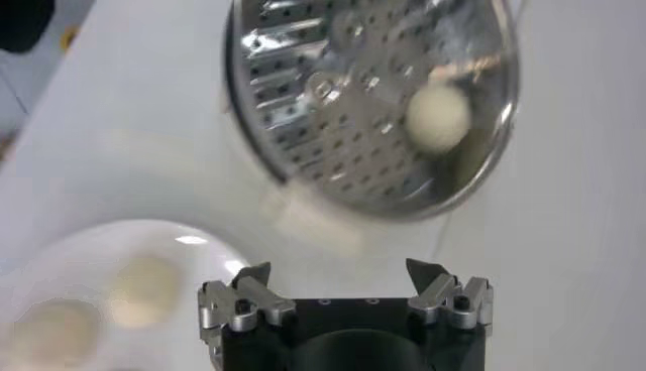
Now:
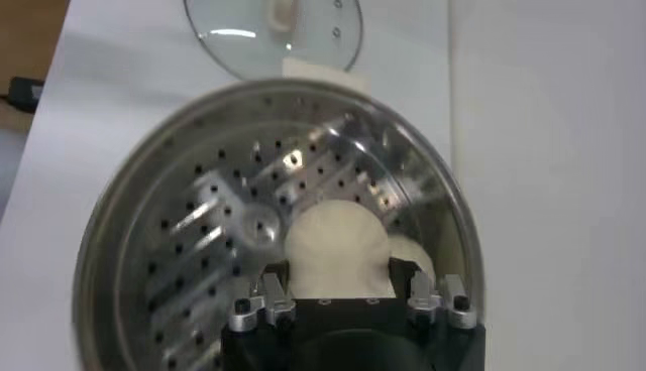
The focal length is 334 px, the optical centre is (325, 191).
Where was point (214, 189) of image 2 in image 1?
out of view
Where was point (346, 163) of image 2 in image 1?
[428, 16]
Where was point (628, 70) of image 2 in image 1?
out of view
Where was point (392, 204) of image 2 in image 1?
[452, 64]
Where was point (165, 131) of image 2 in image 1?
out of view
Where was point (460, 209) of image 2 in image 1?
[512, 74]
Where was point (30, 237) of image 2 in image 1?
out of view
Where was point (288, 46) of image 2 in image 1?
out of view
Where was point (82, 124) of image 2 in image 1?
out of view
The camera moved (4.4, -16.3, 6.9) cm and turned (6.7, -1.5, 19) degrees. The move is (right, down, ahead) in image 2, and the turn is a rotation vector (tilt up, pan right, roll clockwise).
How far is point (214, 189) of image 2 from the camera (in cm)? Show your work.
Match in image 1: out of view, so can't triangulate
Estimated depth: about 29.8 cm
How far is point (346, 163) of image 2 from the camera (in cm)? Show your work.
Match in image 1: (428, 16)
Lens distortion: small
With the camera's turn undone = (428, 16) rotated by (-6.7, 1.5, -19) degrees = (378, 38)
Shift in y = 38 - 163 = -125 px
Pixels from centre = 38 - 191 = -153 px
Depth = (focal length * move down - pixels from centre * move ahead) / shift = (334 * (-16.3) - (-153) * 6.9) / (-125) = (-5444.2 - (-1055.7)) / (-125) = -4388.5 / (-125) = 35.1 cm
